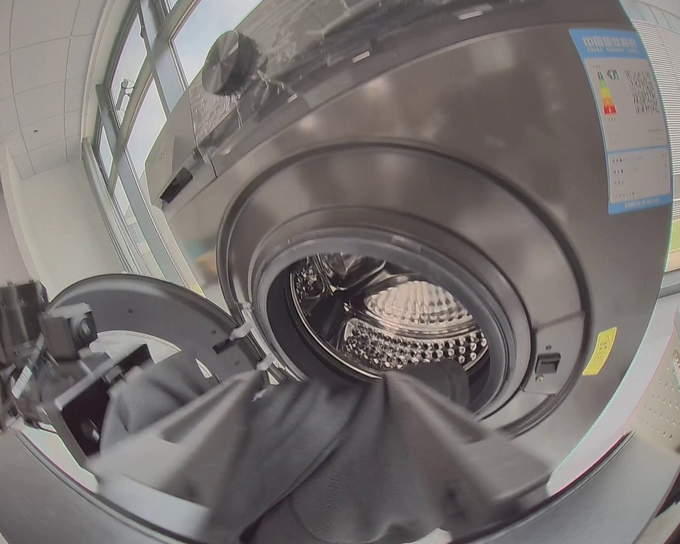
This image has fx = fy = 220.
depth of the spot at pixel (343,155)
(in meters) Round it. 0.15 m.
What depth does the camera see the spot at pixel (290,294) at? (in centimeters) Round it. 36 cm.
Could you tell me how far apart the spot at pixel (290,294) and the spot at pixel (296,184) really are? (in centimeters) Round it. 22 cm.
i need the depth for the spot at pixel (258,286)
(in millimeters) 279 mm.
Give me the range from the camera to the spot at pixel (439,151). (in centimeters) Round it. 12 cm.
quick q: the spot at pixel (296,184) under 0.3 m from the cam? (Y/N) Y.
